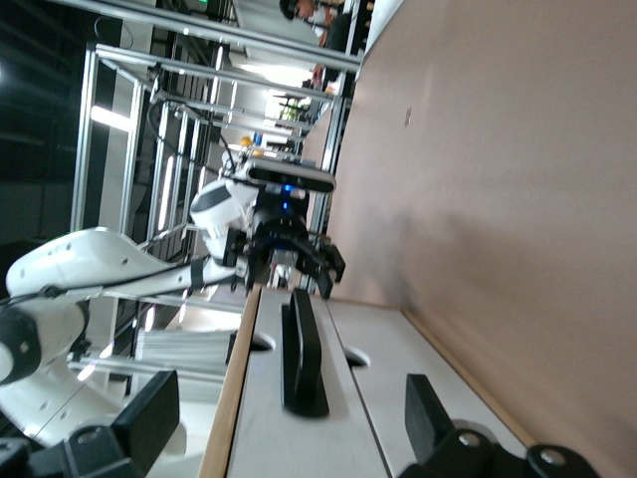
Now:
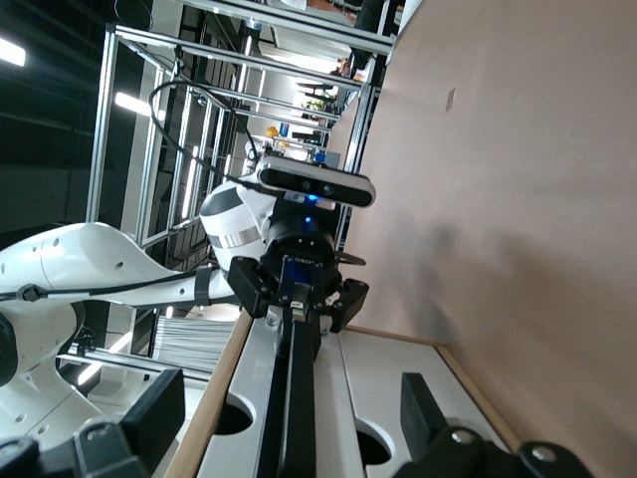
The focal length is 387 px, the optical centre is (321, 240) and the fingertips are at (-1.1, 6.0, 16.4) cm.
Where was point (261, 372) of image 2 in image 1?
[274, 321]
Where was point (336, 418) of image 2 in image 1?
[330, 350]
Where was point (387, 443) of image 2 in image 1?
[365, 361]
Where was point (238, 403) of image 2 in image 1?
[260, 341]
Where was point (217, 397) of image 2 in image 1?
[247, 334]
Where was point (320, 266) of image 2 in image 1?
[298, 240]
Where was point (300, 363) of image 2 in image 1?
[303, 308]
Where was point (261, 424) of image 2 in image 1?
[280, 349]
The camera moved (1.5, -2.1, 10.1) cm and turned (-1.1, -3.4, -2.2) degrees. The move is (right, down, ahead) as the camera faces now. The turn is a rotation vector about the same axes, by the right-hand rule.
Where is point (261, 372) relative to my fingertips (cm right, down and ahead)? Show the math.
Match in image 1: (274, 321)
Lens distortion: small
With the camera's turn undone = (274, 321) rotated by (1.1, 3.4, 2.2) degrees = (294, 311)
Disparity in y = 311 − 372 = -61 px
Pixels from centre = 311 − 240 = 71 px
Depth = (focal length × move down − pixels from centre × move ahead) / disparity = (387 × (-2.1) − 71 × 10.1) / (-61) = (-812.7 − 717.1) / (-61) = -1529.8 / (-61) = 25.1 cm
Right of the camera = (x − centre x) × depth / focal length = (261 − 321) × 25.1 / 387 = -3.9 cm
Down from the camera = (y − centre y) × depth / focal length = (372 − 240) × 25.1 / 387 = 8.6 cm
From the fingertips = (right, down, depth) − fingertips = (-3.9, 8.6, 25.1) − (-1.1, 6.0, 16.4) = (-2.8, 2.6, 8.7) cm
Between the fingers? no
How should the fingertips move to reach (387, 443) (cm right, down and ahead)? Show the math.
Match in image 1: (365, 361)
Lens distortion: small
With the camera's turn undone = (365, 361) rotated by (1.1, 3.4, 2.2) degrees = (384, 356)
Disparity in y = 356 − 443 = -87 px
Pixels from centre = 356 − 240 = 116 px
Depth = (focal length × move down − pixels from centre × move ahead) / disparity = (387 × (-2.1) − 116 × 10.1) / (-87) = (-812.7 − 1171.6) / (-87) = -1984.3 / (-87) = 22.8 cm
Right of the camera ≈ 4.0 cm
Down from the camera ≈ 12.1 cm
From the fingertips = (right, down, depth) − fingertips = (4.0, 12.1, 22.8) − (-1.1, 6.0, 16.4) = (5.1, 6.1, 6.4) cm
Between the fingers? no
